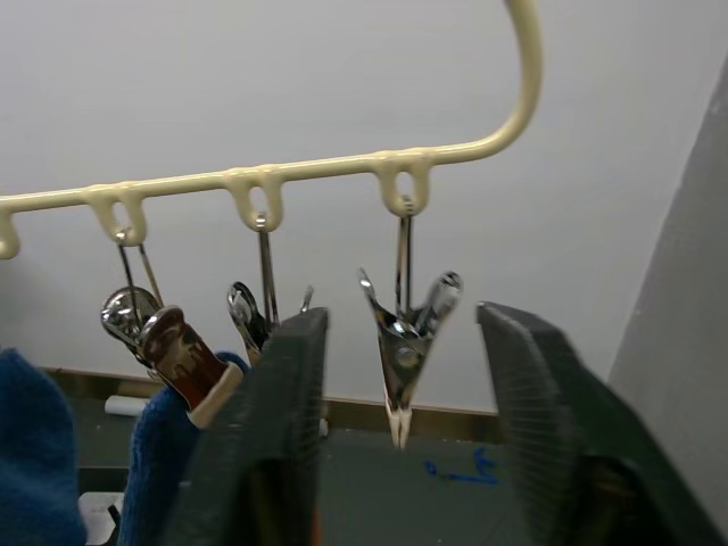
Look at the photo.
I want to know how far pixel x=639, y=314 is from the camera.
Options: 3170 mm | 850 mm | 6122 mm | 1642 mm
850 mm
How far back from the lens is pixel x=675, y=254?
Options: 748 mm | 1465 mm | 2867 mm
748 mm
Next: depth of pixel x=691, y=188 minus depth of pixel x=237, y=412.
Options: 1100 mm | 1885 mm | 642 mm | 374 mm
642 mm
